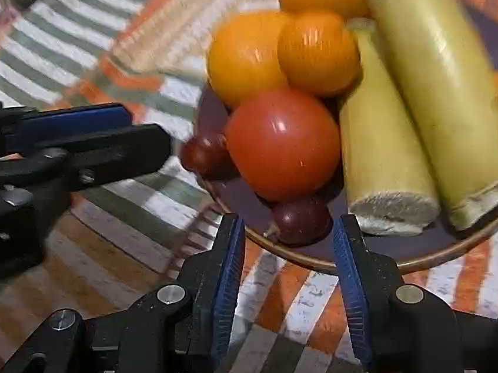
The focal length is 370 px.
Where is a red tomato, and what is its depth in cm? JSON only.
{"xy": [281, 134], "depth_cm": 14.3}
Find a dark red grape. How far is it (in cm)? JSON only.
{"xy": [301, 222], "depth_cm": 14.1}
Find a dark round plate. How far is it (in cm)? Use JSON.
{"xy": [438, 243], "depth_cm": 12.9}
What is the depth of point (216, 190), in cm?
17.0
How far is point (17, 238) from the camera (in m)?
0.061
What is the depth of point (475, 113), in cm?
11.3
